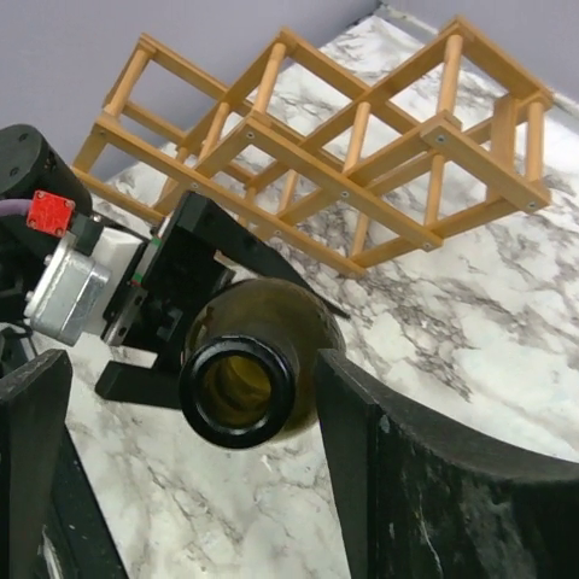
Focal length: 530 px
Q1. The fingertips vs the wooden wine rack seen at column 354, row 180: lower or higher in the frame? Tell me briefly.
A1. In the frame, the fingertips appear lower than the wooden wine rack seen at column 354, row 180.

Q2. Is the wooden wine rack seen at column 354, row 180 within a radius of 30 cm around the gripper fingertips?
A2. No.

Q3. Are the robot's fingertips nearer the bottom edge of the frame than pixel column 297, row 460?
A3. No.

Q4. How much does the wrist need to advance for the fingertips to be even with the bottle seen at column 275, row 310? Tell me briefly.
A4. Around 4 cm to go.

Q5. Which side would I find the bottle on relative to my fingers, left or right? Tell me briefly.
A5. Right, I think.

